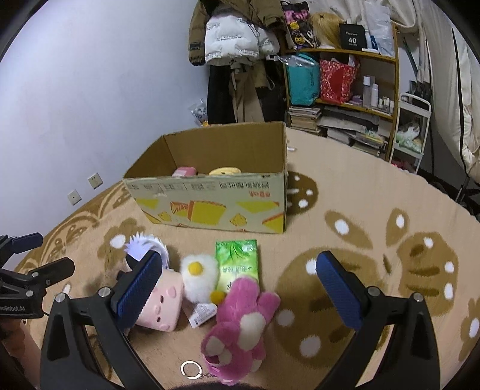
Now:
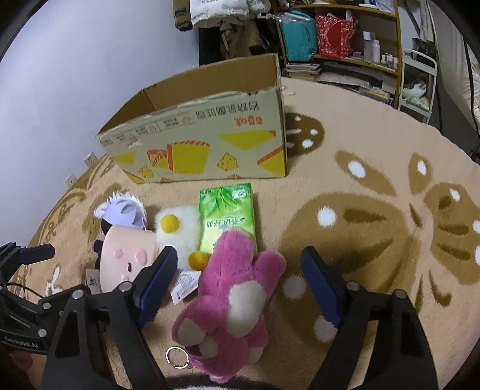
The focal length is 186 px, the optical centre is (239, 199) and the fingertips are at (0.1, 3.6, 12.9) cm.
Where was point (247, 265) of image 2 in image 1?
[254, 302]
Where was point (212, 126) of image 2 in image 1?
[231, 194]
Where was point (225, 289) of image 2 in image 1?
[238, 317]
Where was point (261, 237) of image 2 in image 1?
[262, 280]
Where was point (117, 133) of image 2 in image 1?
[146, 183]
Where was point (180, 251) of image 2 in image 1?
[201, 289]
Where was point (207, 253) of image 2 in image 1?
[224, 292]
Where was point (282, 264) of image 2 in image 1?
[277, 302]
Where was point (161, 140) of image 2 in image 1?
[185, 197]
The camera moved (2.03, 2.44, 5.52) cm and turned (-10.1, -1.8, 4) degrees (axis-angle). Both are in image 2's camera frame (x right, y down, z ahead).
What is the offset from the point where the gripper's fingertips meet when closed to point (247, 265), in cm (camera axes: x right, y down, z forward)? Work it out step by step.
Match in image 1: (254, 302)
Lens distortion: too large to triangulate
Depth by eye ≈ 12.4 cm
Right of the camera ≈ 0.6 cm
Down from the camera ≈ 4.7 cm
From the fingertips = (right, down, depth) − fingertips = (0.6, 4.7, 12.4) − (0.1, 3.6, 12.9) = (0.5, 1.1, -0.5) cm
Between the fingers? yes
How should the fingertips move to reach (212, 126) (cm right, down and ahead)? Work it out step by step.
Match in image 1: (231, 194)
Lens distortion: too large to triangulate
Depth by eye ≈ 16.3 cm
Right of the camera ≈ -2.5 cm
Down from the camera ≈ -6.7 cm
From the fingertips = (right, down, depth) − fingertips = (-2.5, -6.7, 16.3) − (0.1, 3.6, 12.9) = (-2.6, -10.3, 3.4) cm
Between the fingers? no
